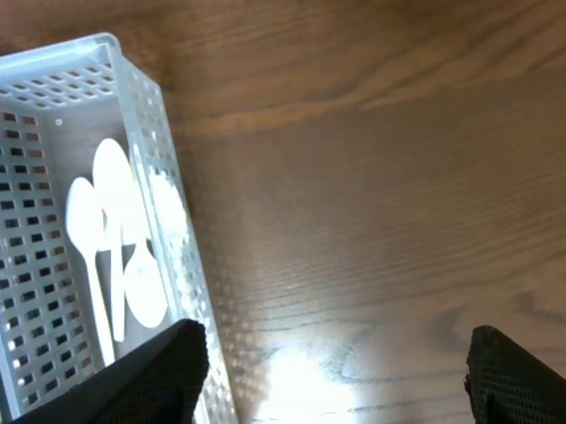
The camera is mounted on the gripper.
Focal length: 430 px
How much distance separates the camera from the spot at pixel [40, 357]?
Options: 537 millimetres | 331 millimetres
331 millimetres
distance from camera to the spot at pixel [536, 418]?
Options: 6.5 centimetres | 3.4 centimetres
6.5 centimetres
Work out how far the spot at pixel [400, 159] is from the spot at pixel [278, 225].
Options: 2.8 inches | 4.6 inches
4.6 inches
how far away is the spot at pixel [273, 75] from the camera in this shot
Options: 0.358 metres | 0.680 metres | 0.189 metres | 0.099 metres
0.358 metres
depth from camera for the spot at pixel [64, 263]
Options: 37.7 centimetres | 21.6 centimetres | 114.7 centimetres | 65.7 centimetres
37.7 centimetres
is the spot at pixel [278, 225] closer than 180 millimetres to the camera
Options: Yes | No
No
